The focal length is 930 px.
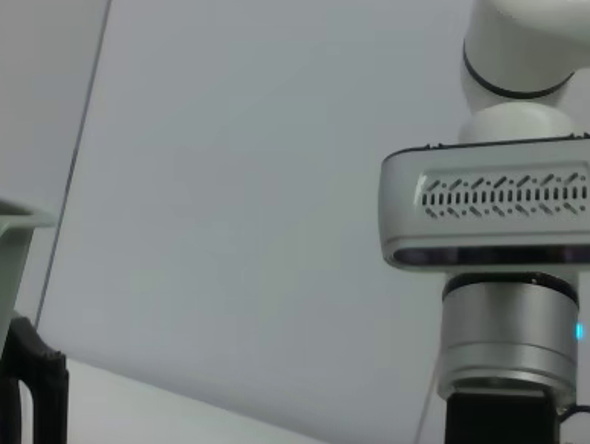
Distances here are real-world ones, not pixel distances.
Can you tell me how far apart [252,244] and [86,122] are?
0.679ft

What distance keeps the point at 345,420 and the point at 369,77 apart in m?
0.321

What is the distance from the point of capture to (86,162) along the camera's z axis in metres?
0.914

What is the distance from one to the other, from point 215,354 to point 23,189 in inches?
9.51

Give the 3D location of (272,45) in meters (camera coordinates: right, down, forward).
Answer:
(-0.022, -0.167, 0.882)

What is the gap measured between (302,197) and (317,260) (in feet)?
0.200

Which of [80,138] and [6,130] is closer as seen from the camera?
[6,130]

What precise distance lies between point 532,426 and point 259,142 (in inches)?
21.39

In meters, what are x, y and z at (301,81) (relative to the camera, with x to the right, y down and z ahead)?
(0.005, -0.132, 0.879)

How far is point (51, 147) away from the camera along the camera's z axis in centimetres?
86.1

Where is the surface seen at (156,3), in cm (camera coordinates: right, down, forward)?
(-13.4, -21.1, 89.9)

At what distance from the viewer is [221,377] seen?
0.896m

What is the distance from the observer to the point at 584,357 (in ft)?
2.717

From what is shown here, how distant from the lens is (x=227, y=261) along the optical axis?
89.3 centimetres

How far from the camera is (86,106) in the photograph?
0.910m

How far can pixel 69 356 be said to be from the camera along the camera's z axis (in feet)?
3.029

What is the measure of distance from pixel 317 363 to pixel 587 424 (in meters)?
0.239

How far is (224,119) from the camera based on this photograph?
2.922 ft

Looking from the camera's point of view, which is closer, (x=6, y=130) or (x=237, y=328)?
(x=6, y=130)

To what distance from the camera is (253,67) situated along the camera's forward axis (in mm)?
885
